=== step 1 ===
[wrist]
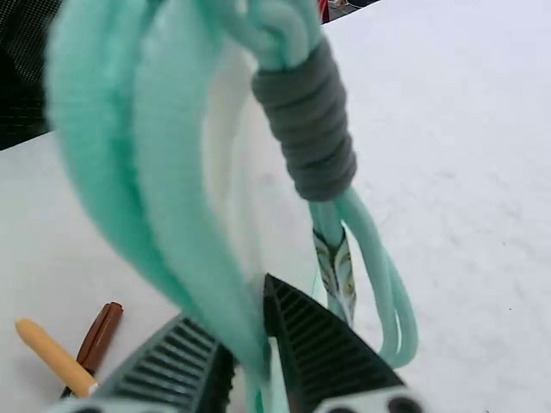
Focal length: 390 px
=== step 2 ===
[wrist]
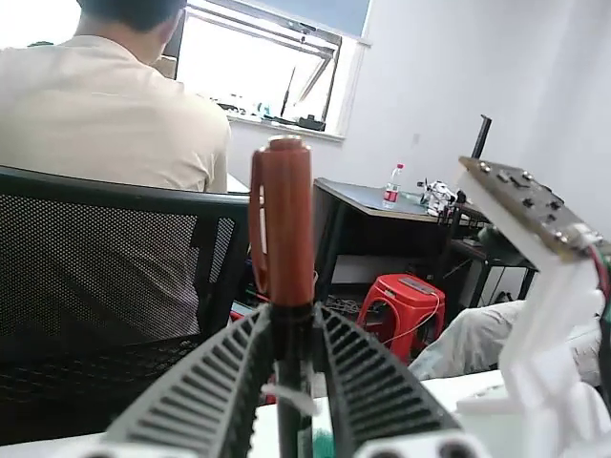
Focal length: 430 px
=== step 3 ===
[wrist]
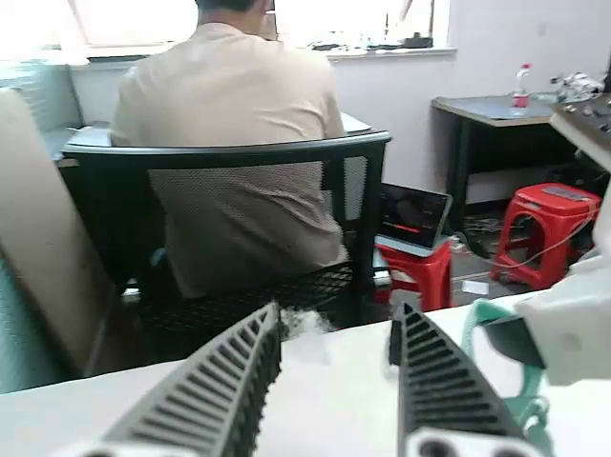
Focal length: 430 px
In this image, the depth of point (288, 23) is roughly 216 centimetres.
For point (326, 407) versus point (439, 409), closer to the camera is point (439, 409).
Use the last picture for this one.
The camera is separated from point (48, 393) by 42 centimetres.
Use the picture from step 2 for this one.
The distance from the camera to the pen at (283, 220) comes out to 11 centimetres.
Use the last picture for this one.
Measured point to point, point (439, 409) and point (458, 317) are 46 centimetres apart.
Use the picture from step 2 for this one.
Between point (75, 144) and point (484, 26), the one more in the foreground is point (75, 144).
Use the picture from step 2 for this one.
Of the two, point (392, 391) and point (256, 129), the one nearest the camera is point (392, 391).
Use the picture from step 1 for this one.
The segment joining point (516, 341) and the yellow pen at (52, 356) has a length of 23 centimetres.
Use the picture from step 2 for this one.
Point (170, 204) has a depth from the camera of 54 centimetres.
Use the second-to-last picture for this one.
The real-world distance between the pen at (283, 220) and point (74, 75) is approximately 58 centimetres.
